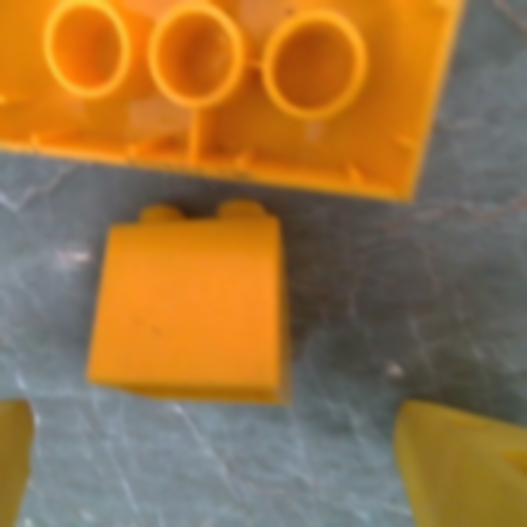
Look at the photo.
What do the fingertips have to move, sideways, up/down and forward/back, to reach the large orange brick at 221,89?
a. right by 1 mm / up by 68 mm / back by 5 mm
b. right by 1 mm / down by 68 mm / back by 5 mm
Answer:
a
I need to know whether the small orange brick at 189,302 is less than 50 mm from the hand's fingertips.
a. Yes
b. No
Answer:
a
